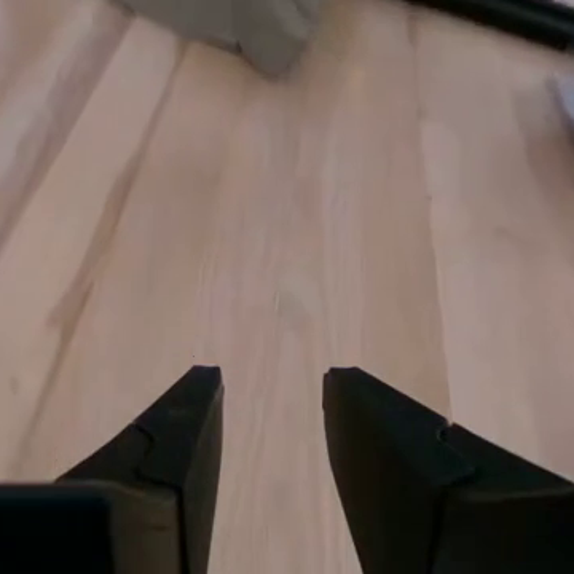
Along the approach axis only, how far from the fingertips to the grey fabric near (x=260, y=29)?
0.318 m
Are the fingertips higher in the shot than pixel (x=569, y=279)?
no
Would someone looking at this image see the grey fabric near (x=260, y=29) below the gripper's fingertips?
no
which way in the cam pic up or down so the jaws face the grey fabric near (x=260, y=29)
up
